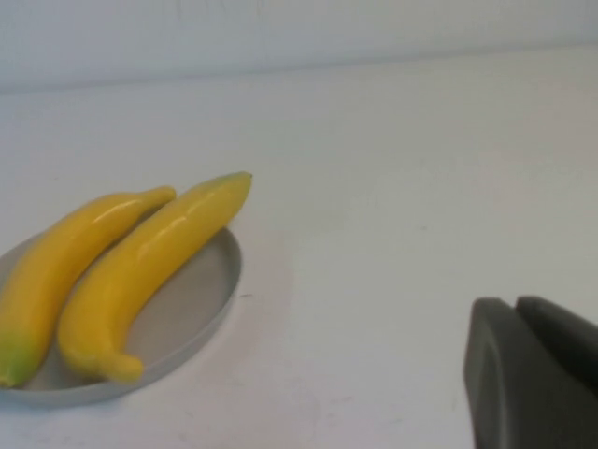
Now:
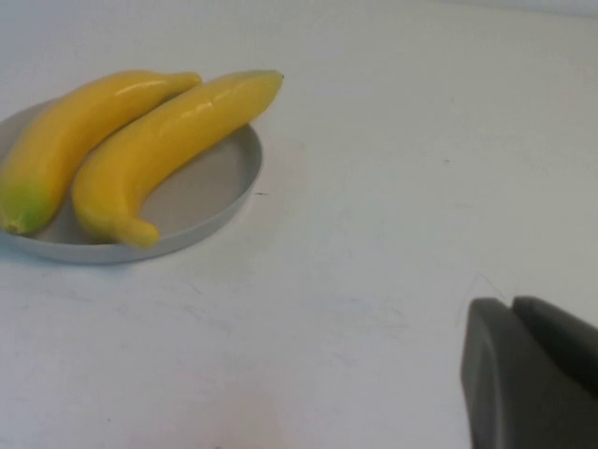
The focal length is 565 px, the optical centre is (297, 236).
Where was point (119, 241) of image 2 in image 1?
[106, 379]
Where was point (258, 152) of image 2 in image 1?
[238, 255]
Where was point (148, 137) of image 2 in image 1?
[126, 264]
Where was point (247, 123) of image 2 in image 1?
[224, 227]
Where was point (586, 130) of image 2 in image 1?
[558, 173]
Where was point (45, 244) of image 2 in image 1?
[36, 392]
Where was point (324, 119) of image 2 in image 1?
[300, 206]
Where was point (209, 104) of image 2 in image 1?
[183, 218]
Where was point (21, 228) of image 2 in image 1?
[10, 382]
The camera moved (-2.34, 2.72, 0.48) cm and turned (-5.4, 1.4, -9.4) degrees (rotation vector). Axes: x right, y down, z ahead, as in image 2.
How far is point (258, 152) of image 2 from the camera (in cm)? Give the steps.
Match in image 1: (238, 255)
Lens distortion: small
Without the rotation = (238, 255) rotated by (5.4, -1.4, 9.4) degrees = (226, 191)
Disparity in y = 191 - 152 = 39 px
Pixels from centre = 191 - 236 = -45 px
Depth = (focal length * move down - pixels from centre * move ahead) / disparity = (565 * 2.72 - (-45) * 0.48) / 39 = (1536.8 - (-21.6)) / 39 = 1558.4 / 39 = 40.0 cm
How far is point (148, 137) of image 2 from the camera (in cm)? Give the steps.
Match in image 1: (126, 264)
Lens distortion: small
Without the rotation = (126, 264) rotated by (5.4, -1.4, 9.4) degrees = (113, 181)
Disparity in y = 181 - 137 = 44 px
Pixels from centre = 181 - 236 = -55 px
Depth = (focal length * move down - pixels from centre * move ahead) / disparity = (565 * 2.72 - (-55) * 0.48) / 44 = (1536.8 - (-26.4)) / 44 = 1563.2 / 44 = 35.5 cm
